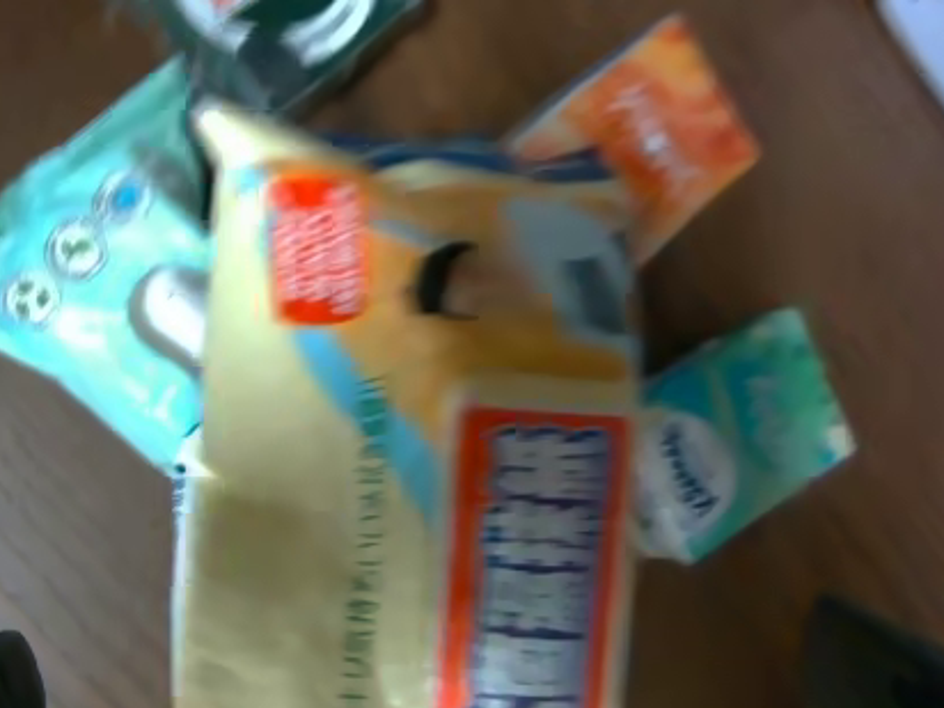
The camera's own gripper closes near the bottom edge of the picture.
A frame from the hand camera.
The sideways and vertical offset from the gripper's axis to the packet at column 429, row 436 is 0.006 m to the right and 0.005 m up.
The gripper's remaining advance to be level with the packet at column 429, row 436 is 0.060 m.
